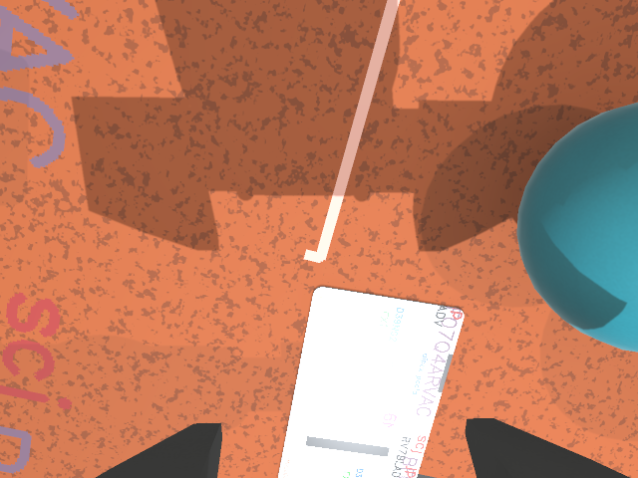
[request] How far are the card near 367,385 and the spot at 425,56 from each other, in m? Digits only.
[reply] 0.116
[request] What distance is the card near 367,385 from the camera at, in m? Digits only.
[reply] 0.189
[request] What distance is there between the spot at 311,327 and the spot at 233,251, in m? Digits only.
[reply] 0.038
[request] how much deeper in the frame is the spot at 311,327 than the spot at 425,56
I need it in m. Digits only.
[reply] 0.027
